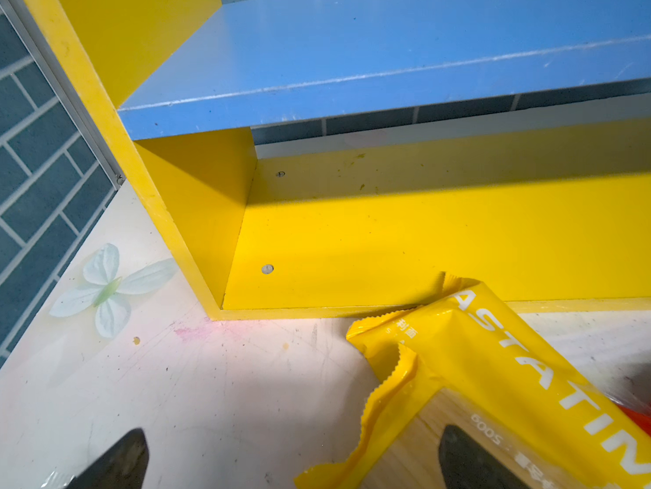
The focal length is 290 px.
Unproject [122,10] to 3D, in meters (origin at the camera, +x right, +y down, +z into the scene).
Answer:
(-0.087, -0.093, 0.124)

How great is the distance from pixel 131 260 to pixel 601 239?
385mm

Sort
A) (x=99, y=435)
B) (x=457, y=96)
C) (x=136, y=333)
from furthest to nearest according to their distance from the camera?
(x=136, y=333)
(x=99, y=435)
(x=457, y=96)

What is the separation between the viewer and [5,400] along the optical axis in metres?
0.18

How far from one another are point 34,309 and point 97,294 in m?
0.13

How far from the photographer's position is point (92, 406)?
173 millimetres

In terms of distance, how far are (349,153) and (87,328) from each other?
0.981 feet

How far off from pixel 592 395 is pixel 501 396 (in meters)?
0.04

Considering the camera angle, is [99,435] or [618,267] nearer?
[99,435]

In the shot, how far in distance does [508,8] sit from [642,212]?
0.660ft

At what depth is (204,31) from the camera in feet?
0.62

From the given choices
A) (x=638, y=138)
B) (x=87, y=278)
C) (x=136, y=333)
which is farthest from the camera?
(x=638, y=138)

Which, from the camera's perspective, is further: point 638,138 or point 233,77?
point 638,138

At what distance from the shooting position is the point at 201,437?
15.9 cm

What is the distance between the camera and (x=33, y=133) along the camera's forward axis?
31.0 centimetres

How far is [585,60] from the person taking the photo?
111 millimetres

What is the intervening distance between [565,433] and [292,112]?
164mm

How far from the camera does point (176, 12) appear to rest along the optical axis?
0.17 metres

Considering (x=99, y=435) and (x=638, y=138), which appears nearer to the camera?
(x=99, y=435)

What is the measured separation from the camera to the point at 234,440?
6.22 inches

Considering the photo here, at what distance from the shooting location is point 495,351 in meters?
0.15

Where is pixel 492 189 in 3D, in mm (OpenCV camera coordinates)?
(143, -42, 281)

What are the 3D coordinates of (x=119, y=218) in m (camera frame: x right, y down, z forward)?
(-0.237, -0.027, 0.314)
